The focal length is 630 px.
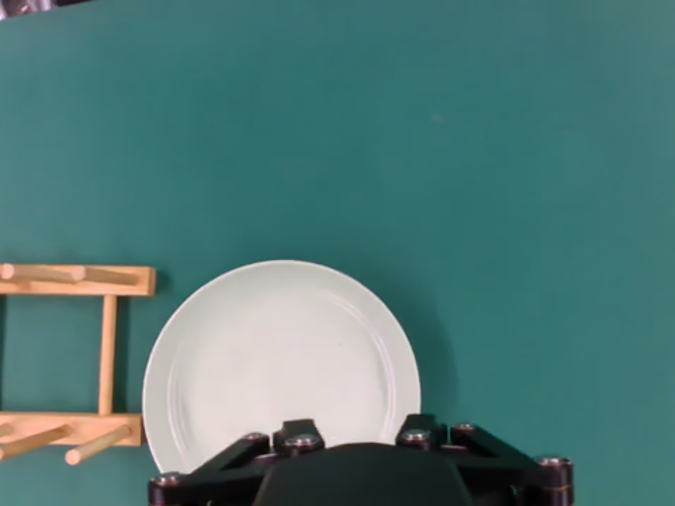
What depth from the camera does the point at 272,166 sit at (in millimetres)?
511

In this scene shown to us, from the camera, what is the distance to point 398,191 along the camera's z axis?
505 millimetres

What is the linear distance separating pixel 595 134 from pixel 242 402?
347mm

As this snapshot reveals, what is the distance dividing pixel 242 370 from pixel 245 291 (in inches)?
2.34

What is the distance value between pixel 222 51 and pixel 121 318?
0.749 feet

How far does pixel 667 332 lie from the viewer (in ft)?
1.583

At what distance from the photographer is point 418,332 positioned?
1.611 ft

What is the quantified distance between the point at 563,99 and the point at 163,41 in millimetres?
326

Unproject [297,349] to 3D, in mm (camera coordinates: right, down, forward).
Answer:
(-30, 73, 480)

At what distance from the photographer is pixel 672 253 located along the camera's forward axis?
0.489 metres

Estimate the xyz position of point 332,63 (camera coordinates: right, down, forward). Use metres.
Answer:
(-0.004, -0.153, 0.519)

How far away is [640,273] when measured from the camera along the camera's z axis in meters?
0.489

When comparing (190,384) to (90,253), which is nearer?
(190,384)

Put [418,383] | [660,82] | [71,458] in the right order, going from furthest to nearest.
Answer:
[660,82] → [418,383] → [71,458]

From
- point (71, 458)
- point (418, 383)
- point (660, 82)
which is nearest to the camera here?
point (71, 458)

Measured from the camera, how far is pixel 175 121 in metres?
0.519

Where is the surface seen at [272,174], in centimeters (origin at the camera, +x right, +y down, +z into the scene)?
(-5.2, -6.2, 51.1)

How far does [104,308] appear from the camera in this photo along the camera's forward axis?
49.8cm

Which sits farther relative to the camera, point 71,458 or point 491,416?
point 491,416

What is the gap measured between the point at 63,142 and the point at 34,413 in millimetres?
212

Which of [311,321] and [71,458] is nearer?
[71,458]

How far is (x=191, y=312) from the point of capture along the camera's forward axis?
18.51 inches

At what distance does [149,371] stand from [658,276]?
39.3 cm
